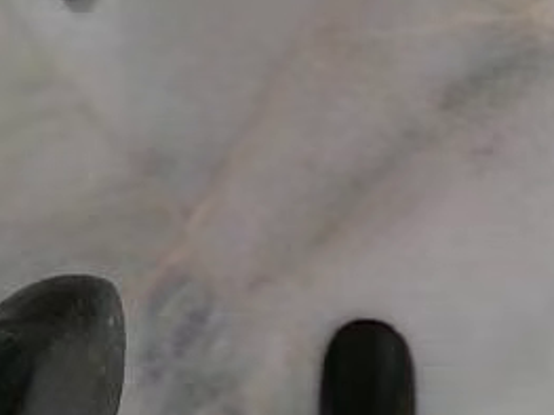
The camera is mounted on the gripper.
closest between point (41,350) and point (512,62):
point (41,350)
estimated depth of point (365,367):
624 mm
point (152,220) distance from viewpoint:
689 mm
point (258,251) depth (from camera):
669 mm
